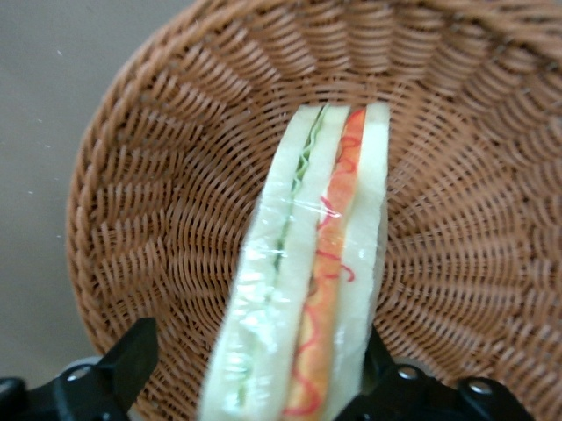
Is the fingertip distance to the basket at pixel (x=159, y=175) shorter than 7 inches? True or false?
True.

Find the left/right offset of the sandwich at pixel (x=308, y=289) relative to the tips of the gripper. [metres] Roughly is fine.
Approximately 0.02 metres right.

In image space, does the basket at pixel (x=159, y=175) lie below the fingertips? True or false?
False.

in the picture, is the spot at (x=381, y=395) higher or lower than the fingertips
In the picture, the spot at (x=381, y=395) appears lower than the fingertips.

